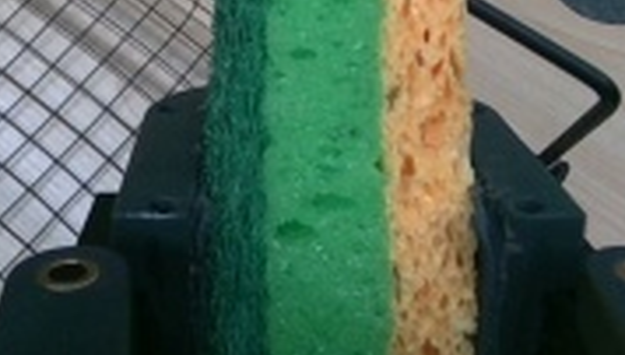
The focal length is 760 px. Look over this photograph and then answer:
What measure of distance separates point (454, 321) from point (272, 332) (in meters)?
0.018

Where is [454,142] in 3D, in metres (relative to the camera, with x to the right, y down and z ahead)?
(0.014, -0.004, 0.079)

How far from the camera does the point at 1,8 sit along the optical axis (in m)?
0.268

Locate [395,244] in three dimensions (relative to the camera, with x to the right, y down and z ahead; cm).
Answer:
(0.8, 0.6, 7.6)

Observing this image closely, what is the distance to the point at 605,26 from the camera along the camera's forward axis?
289mm

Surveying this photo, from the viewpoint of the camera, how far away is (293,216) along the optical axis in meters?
0.074

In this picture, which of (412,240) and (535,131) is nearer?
(412,240)

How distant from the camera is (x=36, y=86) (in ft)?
0.850

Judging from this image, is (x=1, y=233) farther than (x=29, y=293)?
Yes

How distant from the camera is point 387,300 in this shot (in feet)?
0.246

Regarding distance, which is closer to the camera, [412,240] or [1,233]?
[412,240]

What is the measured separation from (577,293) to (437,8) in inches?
1.25

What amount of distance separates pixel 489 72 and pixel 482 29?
0.057 feet

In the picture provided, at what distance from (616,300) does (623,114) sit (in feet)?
0.732

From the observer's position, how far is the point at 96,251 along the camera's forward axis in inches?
3.02

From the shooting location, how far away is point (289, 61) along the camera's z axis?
0.076m

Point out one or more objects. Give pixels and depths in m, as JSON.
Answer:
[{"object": "green-and-yellow sponge", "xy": [338, 191], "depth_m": 0.075}]

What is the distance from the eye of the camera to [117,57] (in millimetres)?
265
